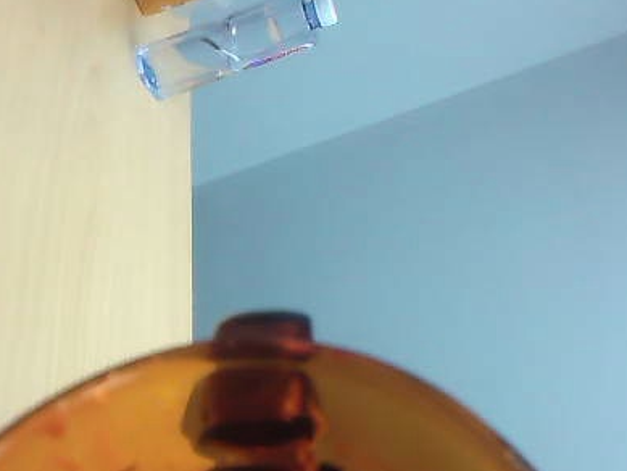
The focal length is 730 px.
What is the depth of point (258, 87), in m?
2.378
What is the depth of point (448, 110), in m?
2.482
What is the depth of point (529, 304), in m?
1.984
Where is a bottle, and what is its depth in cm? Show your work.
Position in the image: (279, 28)
Endpoints: (140, 78), (334, 8)
Apparent span = sqrt((334 - 140)^2 + (78 - 8)^2) = 206 px
Actual span ≈ 23.4 cm
Distance = focal length * actual span / apparent span = 730 * 23.4 / 206 = 82.9 cm
